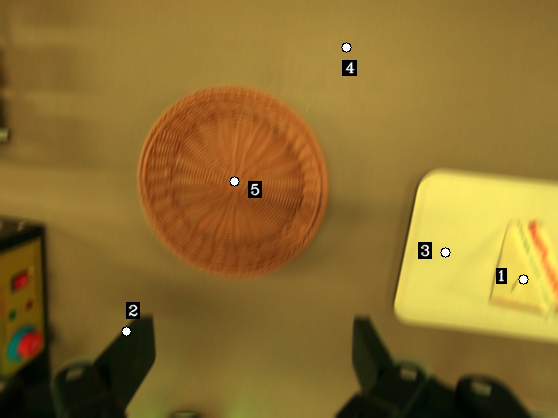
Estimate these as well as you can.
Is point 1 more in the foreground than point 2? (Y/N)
N.

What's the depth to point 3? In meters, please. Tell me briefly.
I'd estimate 0.57 metres.

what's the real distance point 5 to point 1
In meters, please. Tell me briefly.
The distance is about 0.51 metres.

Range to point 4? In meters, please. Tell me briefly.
Estimated at 0.51 metres.

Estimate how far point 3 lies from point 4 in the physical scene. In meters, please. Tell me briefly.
It comes to 0.37 metres.

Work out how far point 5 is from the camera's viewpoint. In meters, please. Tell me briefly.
About 0.55 metres from the camera.

